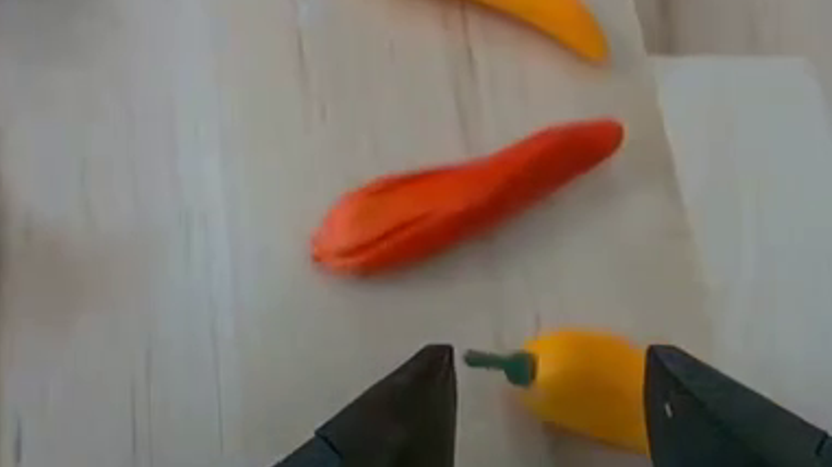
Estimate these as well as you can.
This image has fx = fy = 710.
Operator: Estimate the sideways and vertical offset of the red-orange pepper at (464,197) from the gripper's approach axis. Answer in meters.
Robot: Move 0.015 meters to the left and 0.024 meters up.
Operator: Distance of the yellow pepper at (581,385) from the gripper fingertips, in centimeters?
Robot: The yellow pepper at (581,385) is 1.0 centimeters away.
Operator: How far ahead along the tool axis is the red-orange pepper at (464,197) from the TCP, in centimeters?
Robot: Looks like 2.1 centimeters.
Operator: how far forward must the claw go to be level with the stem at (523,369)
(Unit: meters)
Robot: It's 0.010 meters.
